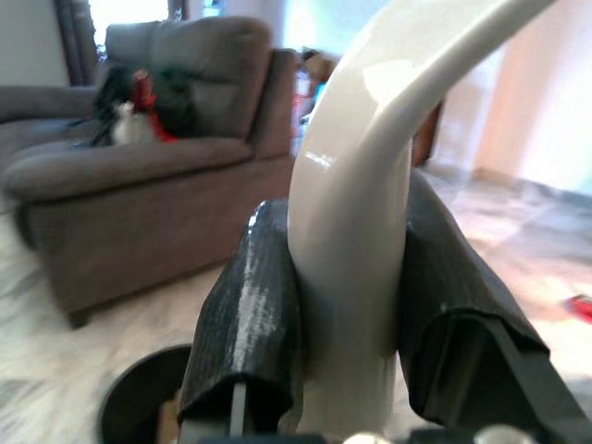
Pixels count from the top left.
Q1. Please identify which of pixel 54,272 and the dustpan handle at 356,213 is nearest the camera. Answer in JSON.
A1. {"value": "dustpan handle at 356,213"}

